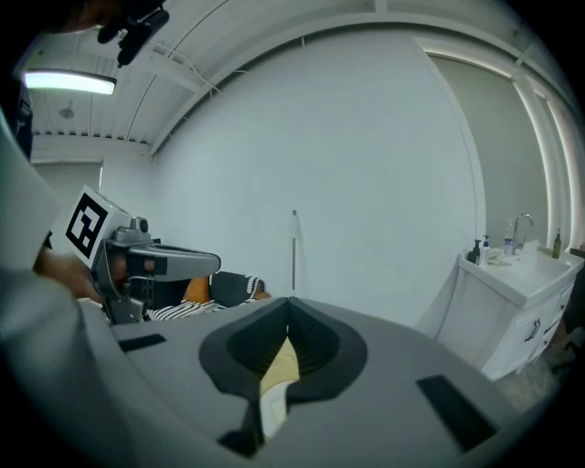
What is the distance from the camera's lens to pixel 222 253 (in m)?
1.132

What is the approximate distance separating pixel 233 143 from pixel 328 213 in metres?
1.021

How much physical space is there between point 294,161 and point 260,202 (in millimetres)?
369

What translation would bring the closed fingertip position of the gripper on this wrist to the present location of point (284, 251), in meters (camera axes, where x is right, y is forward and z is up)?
(-0.060, 0.833, -0.089)

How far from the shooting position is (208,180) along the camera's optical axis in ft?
3.819

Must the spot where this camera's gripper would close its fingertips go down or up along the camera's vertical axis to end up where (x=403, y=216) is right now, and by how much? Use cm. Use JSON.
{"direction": "up", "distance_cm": 13.3}

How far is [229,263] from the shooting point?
1.110 metres

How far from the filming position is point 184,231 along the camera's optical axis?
1.333 metres

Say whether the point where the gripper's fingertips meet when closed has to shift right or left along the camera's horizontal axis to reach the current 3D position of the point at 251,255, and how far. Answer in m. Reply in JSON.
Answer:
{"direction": "left", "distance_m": 0.321}

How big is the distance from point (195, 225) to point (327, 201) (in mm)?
1314

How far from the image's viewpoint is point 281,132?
866 millimetres

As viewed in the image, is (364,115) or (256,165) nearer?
(364,115)

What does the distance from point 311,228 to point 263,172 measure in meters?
0.535

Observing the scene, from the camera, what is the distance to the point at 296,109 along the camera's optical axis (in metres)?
0.803

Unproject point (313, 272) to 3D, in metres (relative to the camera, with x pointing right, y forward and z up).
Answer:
(0.120, 0.866, -0.269)

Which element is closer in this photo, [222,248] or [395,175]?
[395,175]

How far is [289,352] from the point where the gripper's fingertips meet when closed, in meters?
0.474

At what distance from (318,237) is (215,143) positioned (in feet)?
4.330

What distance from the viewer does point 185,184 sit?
1.320 meters

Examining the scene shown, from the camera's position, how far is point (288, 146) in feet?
2.809

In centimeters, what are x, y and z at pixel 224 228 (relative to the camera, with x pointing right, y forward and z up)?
(-59.9, 110.8, 1.9)

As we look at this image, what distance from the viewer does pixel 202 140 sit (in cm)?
119.7

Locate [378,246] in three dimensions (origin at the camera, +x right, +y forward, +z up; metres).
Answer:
(0.467, 0.695, -0.084)

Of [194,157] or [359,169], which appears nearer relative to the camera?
[359,169]

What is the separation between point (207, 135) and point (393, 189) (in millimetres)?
1760
